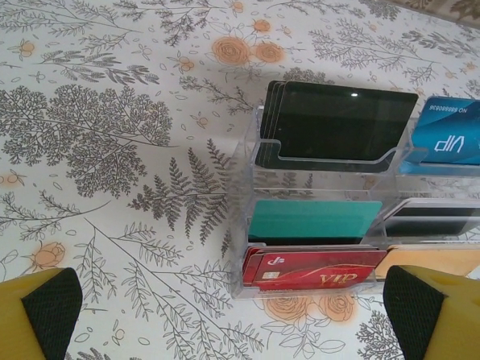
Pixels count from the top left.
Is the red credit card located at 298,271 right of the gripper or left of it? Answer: right
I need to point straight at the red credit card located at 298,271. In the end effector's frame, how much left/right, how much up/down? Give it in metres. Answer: right: 0.047 m; down: 0.083 m
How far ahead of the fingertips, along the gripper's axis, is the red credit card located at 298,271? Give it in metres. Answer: 0.089 m
